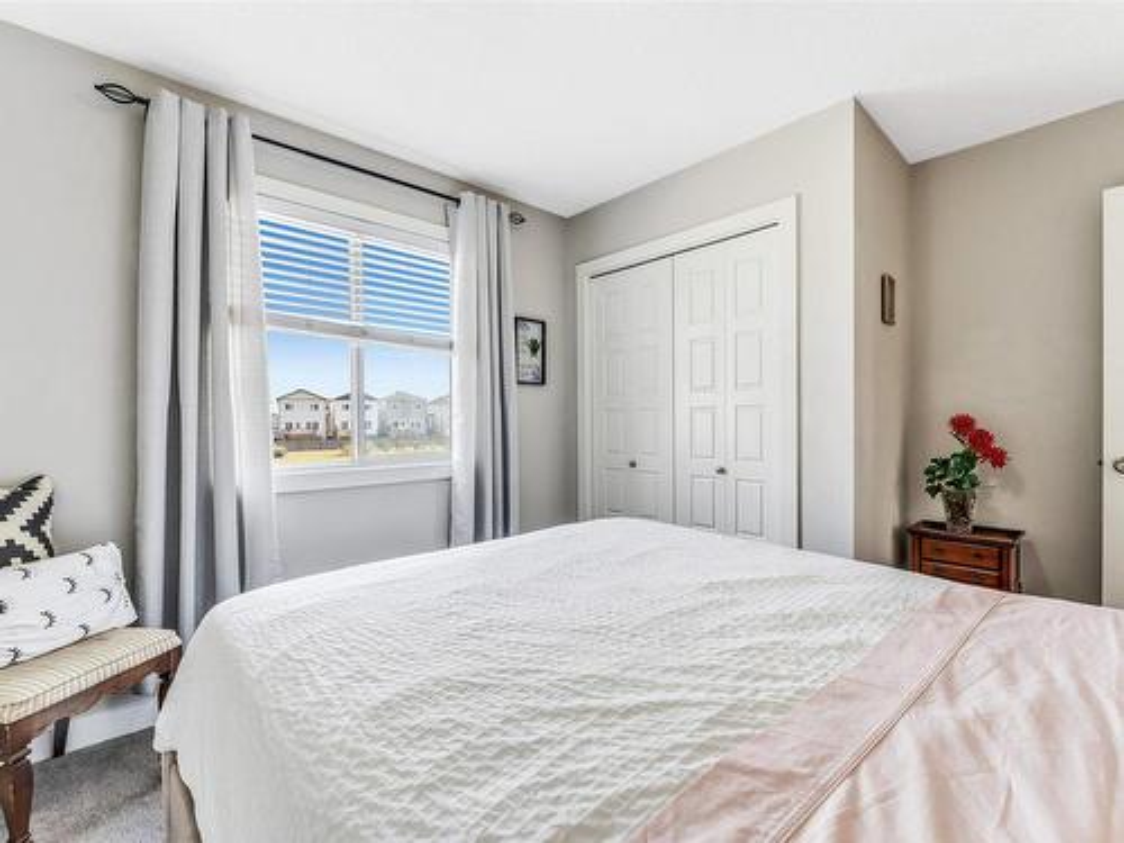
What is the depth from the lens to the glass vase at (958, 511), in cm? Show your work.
Opposite edges: (958, 488), (958, 533)
True span across the line of sight: about 21.5 cm
Apparent span = 533 - 488 = 45 px
Focal length: about 540 px
Distance = focal length * true span / apparent span = 540 * 21.5 / 45 = 258.0 cm
